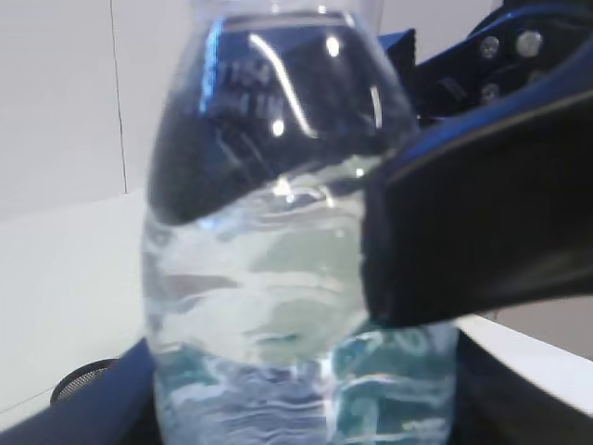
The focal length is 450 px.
Prompt: For this image, is point column 87, row 85 less than 0.6 meters away from the camera?
A: Yes
B: No
Response: B

Prompt: I'm trying to tell which is farther from the camera, point column 123, row 185 or point column 567, row 344.
A: point column 567, row 344
B: point column 123, row 185
Response: A

Prompt: Estimate how far from the lens point column 79, row 319 is.
A: 2.730 meters
B: 0.668 meters
C: 1.350 meters
D: 5.519 meters
Response: B

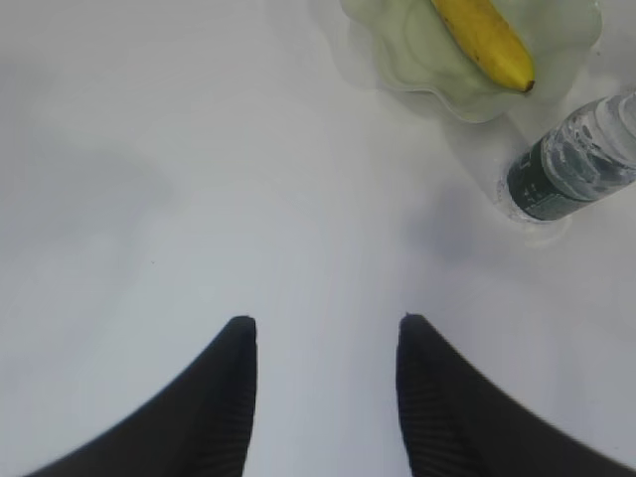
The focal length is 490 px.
Prompt: For this image, is point column 611, row 214 less than 0.2 meters away from the camera?
A: No
B: Yes
Response: A

Prompt: I'm trying to tell which is farther from the camera, point column 506, row 327 or point column 472, row 382.
A: point column 506, row 327
B: point column 472, row 382
Response: A

Prompt: Estimate how far from the lens point column 184, row 428 is.
A: 0.073 meters
B: 0.115 meters
Response: A

